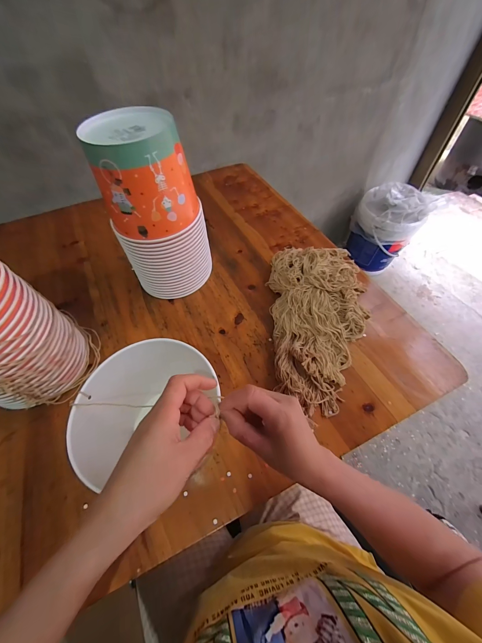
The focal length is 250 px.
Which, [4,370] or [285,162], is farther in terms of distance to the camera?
[285,162]

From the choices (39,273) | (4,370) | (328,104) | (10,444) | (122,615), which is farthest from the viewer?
(328,104)

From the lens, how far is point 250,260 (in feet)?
1.933

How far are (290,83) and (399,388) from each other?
0.976 m

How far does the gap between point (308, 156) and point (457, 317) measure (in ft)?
3.416

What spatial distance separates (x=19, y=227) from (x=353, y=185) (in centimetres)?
134.8

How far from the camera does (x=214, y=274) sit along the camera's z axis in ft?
1.863

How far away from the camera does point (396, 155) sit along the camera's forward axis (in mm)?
1230

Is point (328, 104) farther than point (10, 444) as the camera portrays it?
Yes

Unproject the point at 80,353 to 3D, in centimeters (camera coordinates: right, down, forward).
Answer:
(-28.4, 5.7, 44.8)

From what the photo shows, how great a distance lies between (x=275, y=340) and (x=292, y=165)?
0.913 metres

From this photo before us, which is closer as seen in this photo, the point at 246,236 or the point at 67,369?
the point at 67,369

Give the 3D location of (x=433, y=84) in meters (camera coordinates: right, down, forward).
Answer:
(0.782, -0.961, 1.030)

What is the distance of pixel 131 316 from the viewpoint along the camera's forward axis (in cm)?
51.5

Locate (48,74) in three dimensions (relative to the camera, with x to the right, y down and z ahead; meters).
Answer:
(-0.428, -0.548, 0.564)

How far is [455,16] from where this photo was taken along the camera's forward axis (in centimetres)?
88.9

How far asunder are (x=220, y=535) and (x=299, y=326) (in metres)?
0.421

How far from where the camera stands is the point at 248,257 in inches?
23.51

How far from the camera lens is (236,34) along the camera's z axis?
0.691 m

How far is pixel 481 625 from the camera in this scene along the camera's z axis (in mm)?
200

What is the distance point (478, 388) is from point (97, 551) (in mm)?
1439

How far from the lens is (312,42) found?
76.2 centimetres

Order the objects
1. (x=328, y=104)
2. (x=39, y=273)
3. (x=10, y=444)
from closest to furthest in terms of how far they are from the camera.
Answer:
(x=10, y=444)
(x=39, y=273)
(x=328, y=104)
